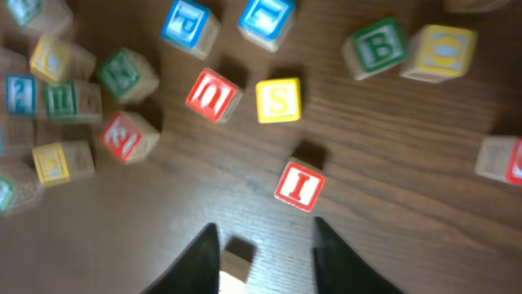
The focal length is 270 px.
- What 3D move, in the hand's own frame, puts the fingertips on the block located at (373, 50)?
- 7.8 centimetres to the right, 5.6 centimetres up, 12.0 centimetres forward
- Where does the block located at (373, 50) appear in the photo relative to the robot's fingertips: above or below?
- above
